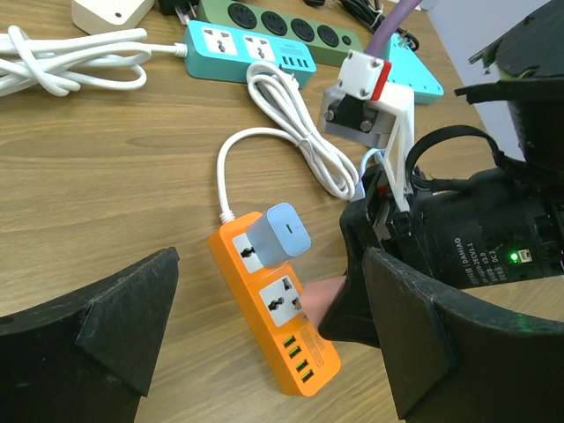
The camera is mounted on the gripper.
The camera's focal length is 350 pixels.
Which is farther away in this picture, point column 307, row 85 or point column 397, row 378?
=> point column 307, row 85
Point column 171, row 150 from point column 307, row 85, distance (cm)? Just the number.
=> 22.3
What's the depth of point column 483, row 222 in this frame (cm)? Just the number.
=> 16.7
